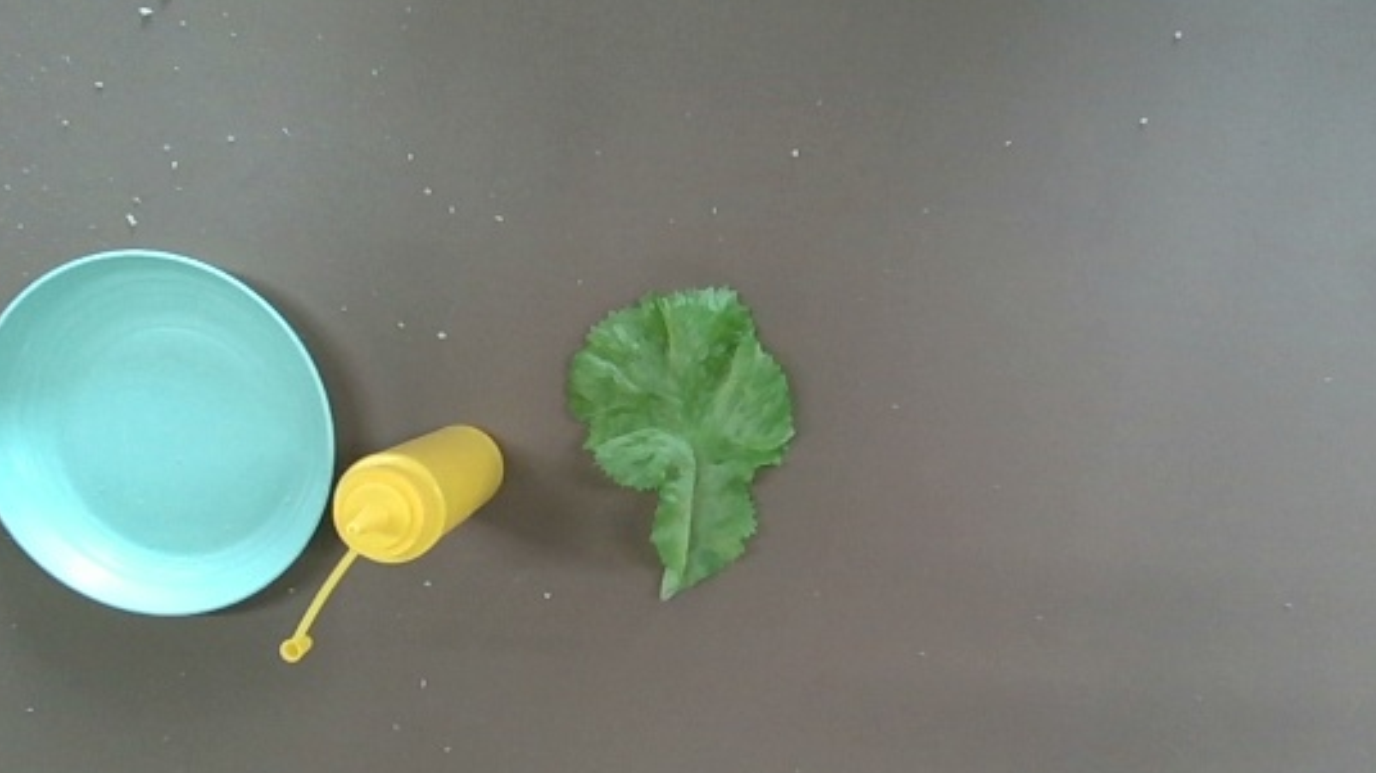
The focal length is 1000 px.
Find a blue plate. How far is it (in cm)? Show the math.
Position in the image: (147, 407)
Opposite edges: (17, 297), (286, 566)
Apparent size = √((286 - 17)² + (566 - 297)²) = 380 px
Actual size ≈ 19.7 cm
Depth = focal length · actual size / apparent size = 1000 · 19.7 / 380 = 51.8 cm
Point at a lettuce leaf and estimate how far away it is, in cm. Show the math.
Position in the image: (679, 394)
Opposite edges: (632, 306), (748, 534)
Apparent size = √((748 - 632)² + (534 - 306)²) = 256 px
Actual size ≈ 14.2 cm
Depth = focal length · actual size / apparent size = 1000 · 14.2 / 256 = 55.5 cm
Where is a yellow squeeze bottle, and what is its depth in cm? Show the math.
Position in the image: (404, 496)
Opposite edges: (336, 489), (398, 561)
Apparent size = √((398 - 336)² + (561 - 489)²) = 95 px
Actual size ≈ 3.9 cm
Depth = focal length · actual size / apparent size = 1000 · 3.9 / 95 = 41.1 cm
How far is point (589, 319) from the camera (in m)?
0.547
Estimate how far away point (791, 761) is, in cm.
58.9
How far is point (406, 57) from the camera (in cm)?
52.4
